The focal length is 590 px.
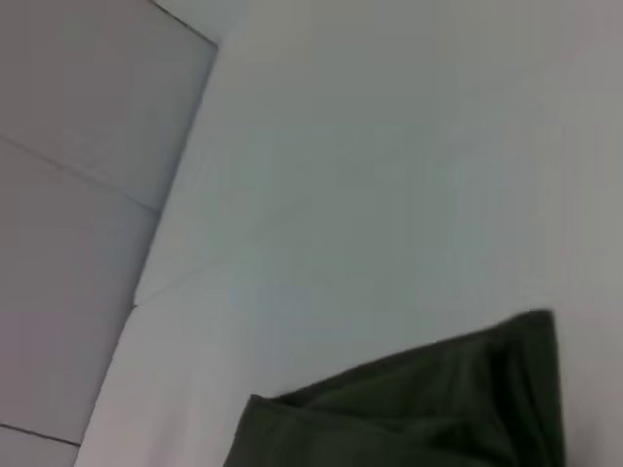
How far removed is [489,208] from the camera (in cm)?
35.9

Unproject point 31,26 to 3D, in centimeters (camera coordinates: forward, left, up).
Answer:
(99.6, 47.8, 34.9)

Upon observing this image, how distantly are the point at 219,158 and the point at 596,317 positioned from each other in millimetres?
713

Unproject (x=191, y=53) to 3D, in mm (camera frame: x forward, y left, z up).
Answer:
(1199, 254, 366)

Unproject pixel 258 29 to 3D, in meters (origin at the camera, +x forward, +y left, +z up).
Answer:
(1.078, 0.107, 0.374)

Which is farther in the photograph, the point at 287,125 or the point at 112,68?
the point at 112,68

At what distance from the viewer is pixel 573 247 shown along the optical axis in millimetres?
295

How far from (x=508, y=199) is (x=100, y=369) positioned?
73.5cm

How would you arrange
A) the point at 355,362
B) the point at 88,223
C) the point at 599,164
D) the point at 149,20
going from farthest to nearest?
1. the point at 149,20
2. the point at 88,223
3. the point at 355,362
4. the point at 599,164

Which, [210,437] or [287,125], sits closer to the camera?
[210,437]

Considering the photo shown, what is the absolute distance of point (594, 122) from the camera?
1.067 ft

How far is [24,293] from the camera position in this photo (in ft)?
2.841

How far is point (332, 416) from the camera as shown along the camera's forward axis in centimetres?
38.0

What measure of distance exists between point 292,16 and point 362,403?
727 millimetres

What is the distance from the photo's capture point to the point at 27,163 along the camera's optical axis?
0.926 m

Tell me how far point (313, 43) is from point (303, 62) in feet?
0.095

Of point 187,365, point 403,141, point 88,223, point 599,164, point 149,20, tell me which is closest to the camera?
point 599,164

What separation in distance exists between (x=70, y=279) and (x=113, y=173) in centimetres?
20.3

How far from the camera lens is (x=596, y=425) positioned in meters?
0.243

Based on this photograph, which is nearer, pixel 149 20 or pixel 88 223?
pixel 88 223

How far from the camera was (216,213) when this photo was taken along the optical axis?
80.1 cm

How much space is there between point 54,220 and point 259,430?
622 millimetres

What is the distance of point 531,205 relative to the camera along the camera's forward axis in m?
0.332
